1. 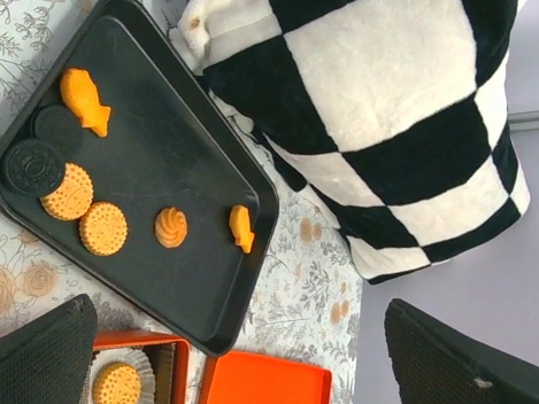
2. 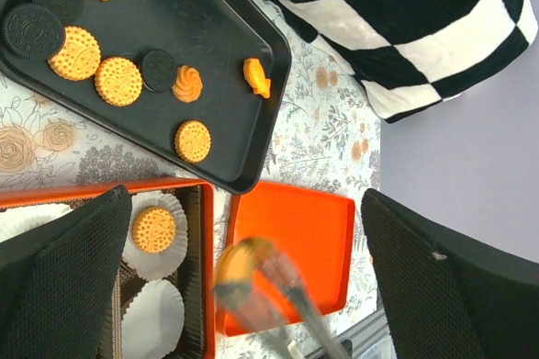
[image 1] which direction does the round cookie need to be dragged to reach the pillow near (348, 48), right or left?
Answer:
right
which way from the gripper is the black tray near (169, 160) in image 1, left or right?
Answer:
left
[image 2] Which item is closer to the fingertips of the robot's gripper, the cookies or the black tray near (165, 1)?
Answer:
cookies
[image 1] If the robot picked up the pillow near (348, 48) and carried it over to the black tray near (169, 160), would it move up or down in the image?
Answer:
down
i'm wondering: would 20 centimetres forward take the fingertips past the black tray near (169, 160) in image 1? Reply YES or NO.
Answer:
NO
